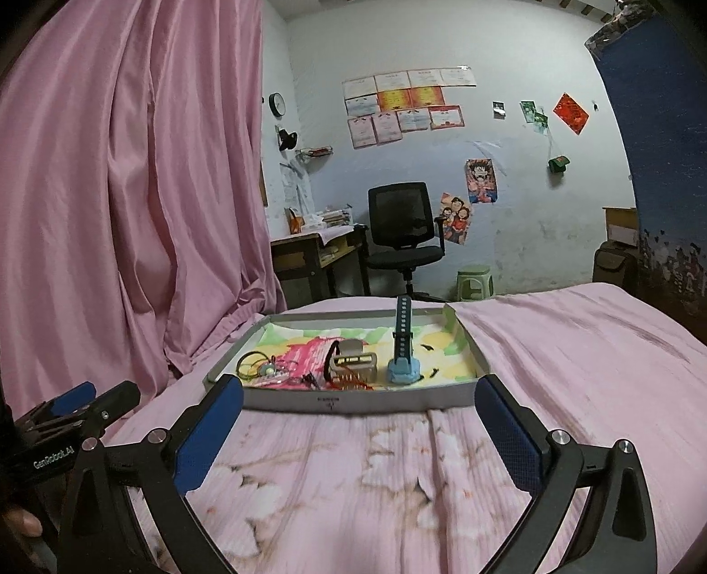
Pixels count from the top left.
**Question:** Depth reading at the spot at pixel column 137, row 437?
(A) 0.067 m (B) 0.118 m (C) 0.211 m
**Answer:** C

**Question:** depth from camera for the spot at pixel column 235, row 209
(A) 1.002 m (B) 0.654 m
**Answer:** A

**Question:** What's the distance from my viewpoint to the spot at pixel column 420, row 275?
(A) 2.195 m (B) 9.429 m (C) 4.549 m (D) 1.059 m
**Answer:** A

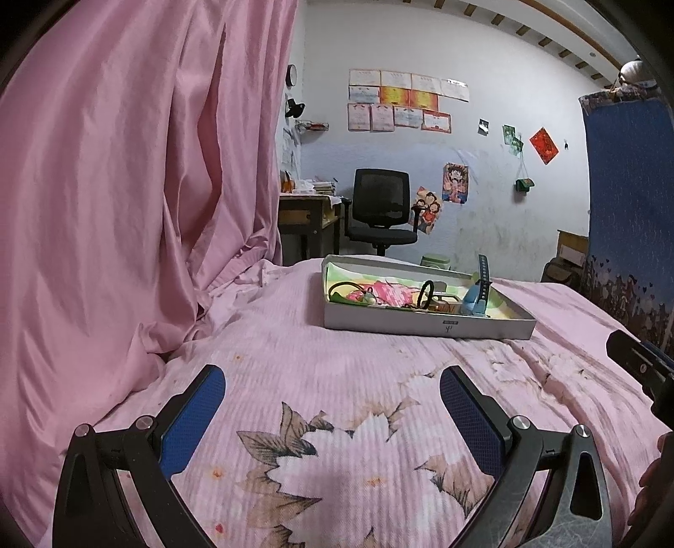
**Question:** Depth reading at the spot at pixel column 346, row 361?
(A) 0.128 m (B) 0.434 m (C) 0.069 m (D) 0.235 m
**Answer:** D

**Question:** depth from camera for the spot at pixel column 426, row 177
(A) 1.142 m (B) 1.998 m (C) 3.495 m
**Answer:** B

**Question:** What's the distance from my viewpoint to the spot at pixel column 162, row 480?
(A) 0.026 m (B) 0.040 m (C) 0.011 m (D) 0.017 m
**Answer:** B

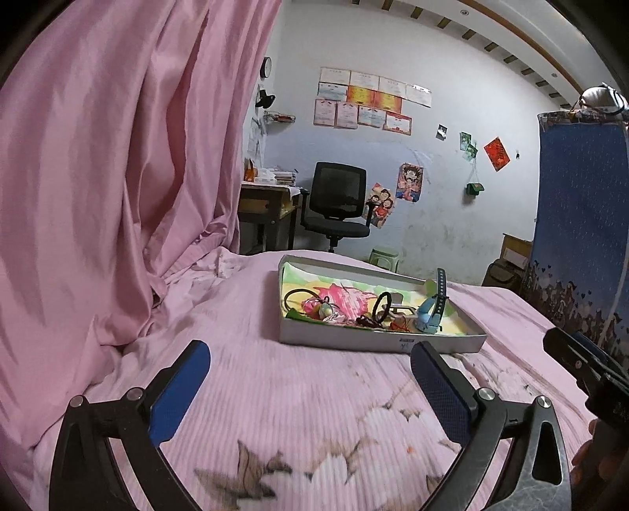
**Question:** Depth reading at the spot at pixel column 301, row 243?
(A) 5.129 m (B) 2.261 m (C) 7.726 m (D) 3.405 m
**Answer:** B

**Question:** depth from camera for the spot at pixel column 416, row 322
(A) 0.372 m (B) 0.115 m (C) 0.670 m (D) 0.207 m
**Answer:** A

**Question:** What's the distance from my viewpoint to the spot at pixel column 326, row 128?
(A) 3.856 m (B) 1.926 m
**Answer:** B

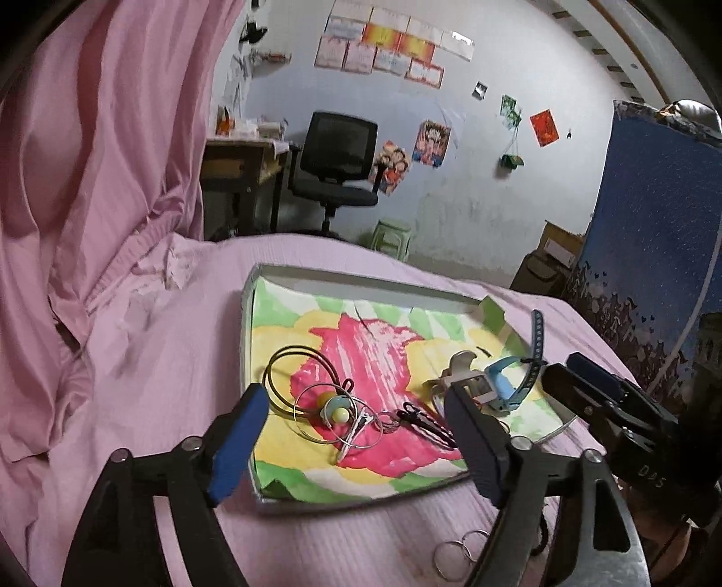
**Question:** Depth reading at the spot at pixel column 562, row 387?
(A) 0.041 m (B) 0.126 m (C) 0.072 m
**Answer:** B

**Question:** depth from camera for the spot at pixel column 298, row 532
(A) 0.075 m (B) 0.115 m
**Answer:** B

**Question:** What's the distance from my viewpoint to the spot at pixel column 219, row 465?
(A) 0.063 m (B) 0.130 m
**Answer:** A

